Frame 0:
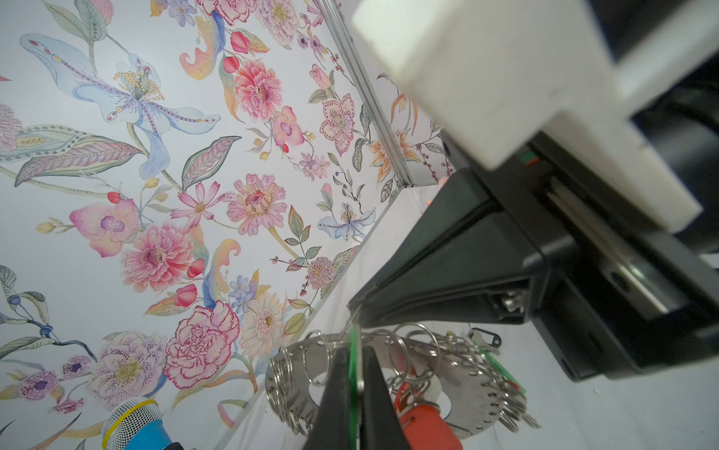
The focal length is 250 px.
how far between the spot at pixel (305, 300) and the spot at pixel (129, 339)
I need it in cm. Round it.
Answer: 36
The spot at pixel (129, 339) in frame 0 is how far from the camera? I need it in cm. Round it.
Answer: 46
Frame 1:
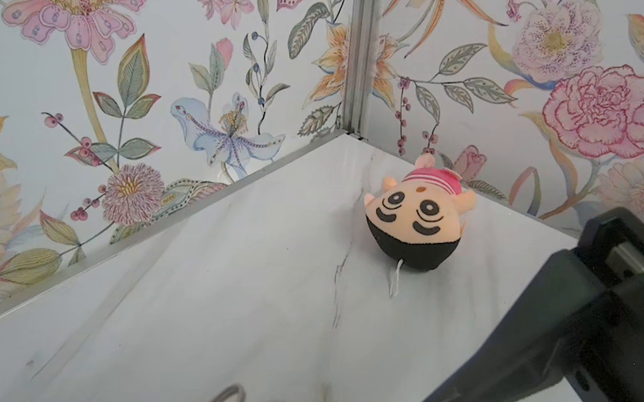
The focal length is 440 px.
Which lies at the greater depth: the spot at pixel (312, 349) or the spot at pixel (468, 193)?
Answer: spot at pixel (468, 193)
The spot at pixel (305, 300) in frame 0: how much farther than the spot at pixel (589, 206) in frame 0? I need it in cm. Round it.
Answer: 62
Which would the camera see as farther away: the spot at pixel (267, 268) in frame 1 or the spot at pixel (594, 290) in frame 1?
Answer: spot at pixel (267, 268) in frame 1
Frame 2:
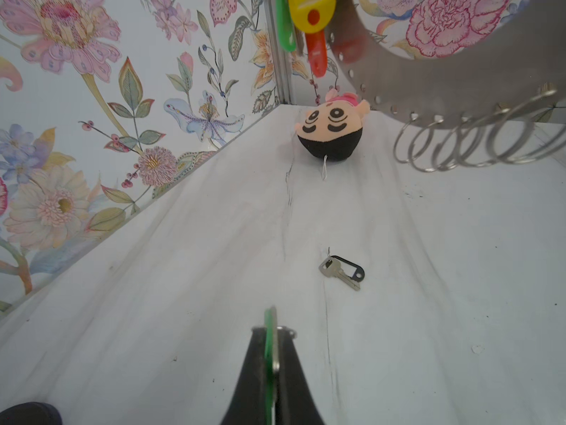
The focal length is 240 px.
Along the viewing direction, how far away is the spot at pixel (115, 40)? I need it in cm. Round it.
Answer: 41
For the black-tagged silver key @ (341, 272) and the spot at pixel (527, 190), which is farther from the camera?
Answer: spot at pixel (527, 190)
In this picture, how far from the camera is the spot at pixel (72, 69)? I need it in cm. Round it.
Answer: 37
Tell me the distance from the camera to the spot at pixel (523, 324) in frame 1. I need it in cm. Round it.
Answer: 15
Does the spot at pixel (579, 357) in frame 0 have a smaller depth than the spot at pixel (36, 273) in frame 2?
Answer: Yes
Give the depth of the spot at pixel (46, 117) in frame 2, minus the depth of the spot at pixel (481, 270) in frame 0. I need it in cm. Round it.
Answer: 27
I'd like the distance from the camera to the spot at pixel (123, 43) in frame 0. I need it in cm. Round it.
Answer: 45
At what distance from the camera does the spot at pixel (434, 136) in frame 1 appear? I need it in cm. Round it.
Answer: 83
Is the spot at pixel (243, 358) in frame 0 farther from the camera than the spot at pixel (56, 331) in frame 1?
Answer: Yes
